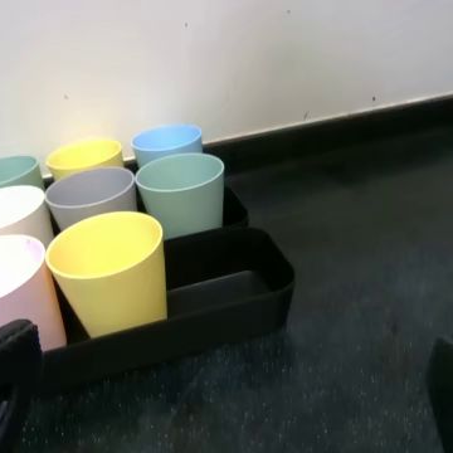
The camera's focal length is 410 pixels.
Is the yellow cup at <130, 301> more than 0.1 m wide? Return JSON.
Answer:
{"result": false}
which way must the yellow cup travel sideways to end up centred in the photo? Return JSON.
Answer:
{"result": "right"}
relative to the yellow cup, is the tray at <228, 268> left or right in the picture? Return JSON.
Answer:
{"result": "right"}
